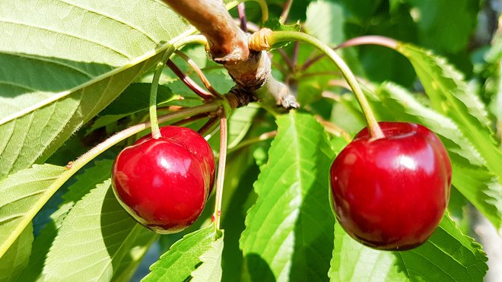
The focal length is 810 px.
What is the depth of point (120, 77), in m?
0.183
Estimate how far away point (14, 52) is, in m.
0.172
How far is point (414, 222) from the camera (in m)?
0.152
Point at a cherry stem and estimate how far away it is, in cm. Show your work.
Position in the image: (221, 166)
Edges: (217, 230), (224, 110)
Span in pixels = √((224 − 217)² + (230 − 110)²) = 120 px
True span ≈ 2.7 cm
Distance = focal length × true span / span in pixels = 810 × 2.7 / 120 = 18.2 cm
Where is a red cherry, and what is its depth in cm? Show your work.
Position in the image: (391, 186)
Edges: (362, 242), (423, 127)
Span in pixels = √((423 − 362)² + (242 − 127)²) = 130 px
True span ≈ 2.5 cm
Distance = focal length × true span / span in pixels = 810 × 2.5 / 130 = 15.6 cm
